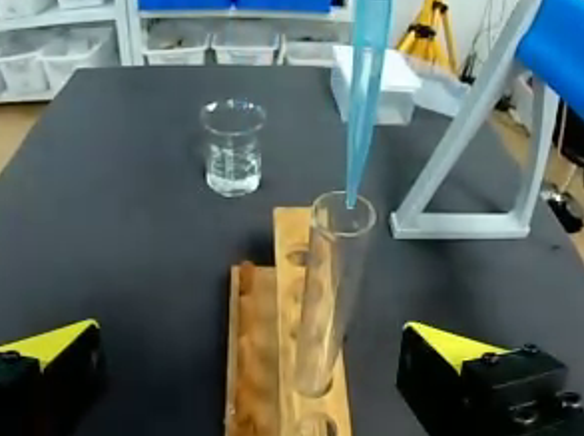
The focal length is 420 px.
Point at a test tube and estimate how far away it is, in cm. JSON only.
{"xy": [339, 227], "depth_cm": 13.3}
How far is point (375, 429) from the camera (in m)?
0.251
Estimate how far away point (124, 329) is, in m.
0.315
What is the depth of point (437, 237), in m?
0.397
